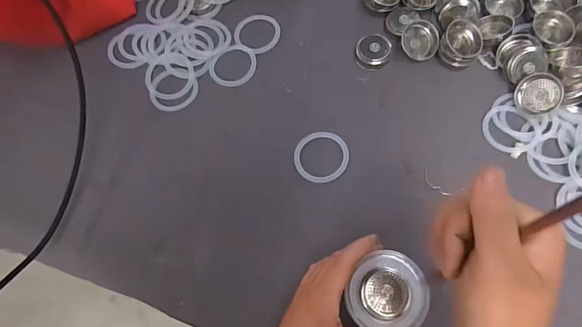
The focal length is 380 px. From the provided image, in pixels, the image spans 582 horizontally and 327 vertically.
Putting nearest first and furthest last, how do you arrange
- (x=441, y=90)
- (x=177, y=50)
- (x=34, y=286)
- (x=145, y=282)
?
(x=145, y=282) → (x=441, y=90) → (x=177, y=50) → (x=34, y=286)

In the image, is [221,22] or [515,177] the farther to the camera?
[221,22]

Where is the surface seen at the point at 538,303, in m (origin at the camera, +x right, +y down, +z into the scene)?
(0.117, 0.066, 0.174)

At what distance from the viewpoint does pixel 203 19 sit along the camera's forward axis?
49.9 centimetres

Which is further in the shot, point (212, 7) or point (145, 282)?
point (212, 7)

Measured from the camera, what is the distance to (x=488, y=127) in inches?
16.14

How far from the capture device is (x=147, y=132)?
442 mm

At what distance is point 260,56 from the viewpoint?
464 millimetres

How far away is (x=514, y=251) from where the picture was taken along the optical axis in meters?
0.170

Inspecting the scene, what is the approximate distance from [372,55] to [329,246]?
23.0cm

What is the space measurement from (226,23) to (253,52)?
6.4 cm

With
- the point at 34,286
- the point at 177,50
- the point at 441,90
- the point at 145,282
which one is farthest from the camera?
the point at 34,286

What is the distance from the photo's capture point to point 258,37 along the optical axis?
18.85 inches

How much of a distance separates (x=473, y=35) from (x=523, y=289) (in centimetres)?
34.4

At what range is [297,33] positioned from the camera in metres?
0.478

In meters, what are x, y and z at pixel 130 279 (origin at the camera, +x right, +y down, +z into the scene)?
(-0.156, 0.114, 0.379)

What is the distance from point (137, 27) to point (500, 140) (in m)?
0.462

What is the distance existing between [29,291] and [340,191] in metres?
1.166

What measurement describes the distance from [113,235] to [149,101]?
0.159 meters

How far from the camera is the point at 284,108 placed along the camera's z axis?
0.433m

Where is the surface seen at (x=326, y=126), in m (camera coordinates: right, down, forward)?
(0.040, -0.041, 0.423)

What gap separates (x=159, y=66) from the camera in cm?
47.5

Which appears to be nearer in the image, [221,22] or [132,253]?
[132,253]
